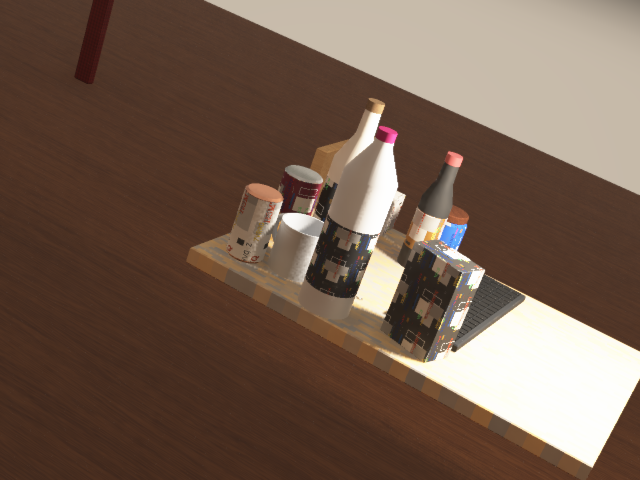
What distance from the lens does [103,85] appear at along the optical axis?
463.2 cm

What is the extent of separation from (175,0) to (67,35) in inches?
68.16

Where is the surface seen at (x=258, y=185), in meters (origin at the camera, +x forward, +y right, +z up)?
(1.727, -0.103, 0.091)

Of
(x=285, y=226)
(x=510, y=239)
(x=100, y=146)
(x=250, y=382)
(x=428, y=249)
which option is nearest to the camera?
(x=428, y=249)

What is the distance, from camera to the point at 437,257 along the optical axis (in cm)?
157.9

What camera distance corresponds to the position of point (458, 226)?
196.2cm

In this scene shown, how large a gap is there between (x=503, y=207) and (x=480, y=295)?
3.11 meters

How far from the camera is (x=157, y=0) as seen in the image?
661.4 centimetres

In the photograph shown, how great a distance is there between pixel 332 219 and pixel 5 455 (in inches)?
38.88

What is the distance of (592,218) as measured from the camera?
207.84 inches

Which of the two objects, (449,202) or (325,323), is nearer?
(325,323)

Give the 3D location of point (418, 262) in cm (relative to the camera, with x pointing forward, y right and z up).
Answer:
(160.4, 15.3, -3.5)

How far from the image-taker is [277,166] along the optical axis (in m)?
4.40

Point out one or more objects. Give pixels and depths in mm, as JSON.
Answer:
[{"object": "mug", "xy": [294, 245], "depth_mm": 1706}]

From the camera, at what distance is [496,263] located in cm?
418.9

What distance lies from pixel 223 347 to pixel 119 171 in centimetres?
116.7

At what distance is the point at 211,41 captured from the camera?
19.935ft

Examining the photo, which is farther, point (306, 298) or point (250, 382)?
point (250, 382)
